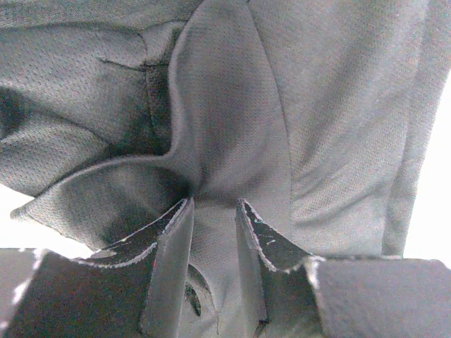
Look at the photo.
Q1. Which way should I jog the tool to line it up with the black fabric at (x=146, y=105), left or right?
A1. Left

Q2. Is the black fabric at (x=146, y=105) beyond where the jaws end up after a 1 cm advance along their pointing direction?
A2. Yes

